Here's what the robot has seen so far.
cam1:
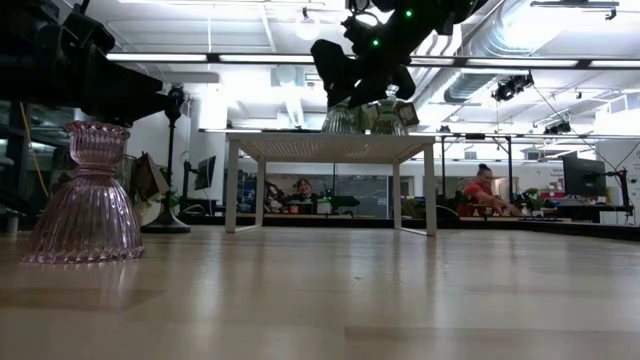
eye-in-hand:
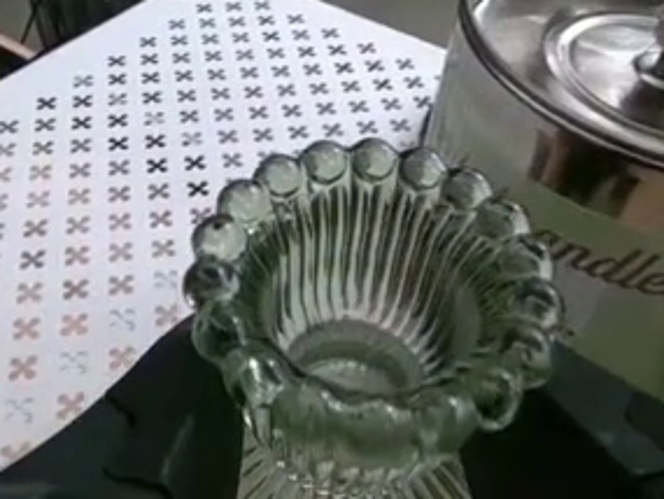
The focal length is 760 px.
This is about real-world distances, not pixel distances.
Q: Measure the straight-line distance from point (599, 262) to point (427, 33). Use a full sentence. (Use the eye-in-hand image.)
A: The distance of point (599, 262) from point (427, 33) is about 214.0 cm.
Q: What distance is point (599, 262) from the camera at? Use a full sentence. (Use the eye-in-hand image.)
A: Along the camera's viewing axis, point (599, 262) is 10.9 cm out.
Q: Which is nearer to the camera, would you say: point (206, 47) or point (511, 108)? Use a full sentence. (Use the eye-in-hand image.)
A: The nearer to the camera, of point (206, 47) and point (511, 108), is point (511, 108).
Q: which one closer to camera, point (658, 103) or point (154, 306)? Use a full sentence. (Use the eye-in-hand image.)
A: When point (658, 103) and point (154, 306) are compared by distance to the camera, the closer is point (658, 103).
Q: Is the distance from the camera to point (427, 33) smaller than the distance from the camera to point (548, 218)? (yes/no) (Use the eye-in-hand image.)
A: No.
